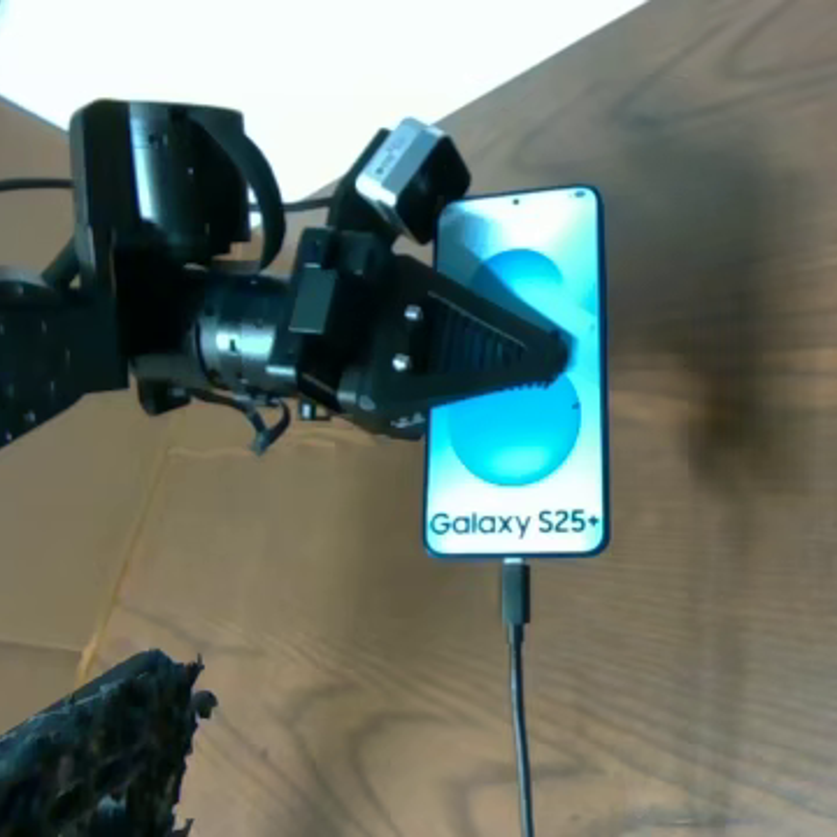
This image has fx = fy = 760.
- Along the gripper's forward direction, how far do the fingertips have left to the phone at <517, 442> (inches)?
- Around 7.6 in.
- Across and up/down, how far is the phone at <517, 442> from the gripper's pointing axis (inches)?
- Left: 0.3 in / down: 2.4 in.
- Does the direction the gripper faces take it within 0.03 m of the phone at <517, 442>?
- No.
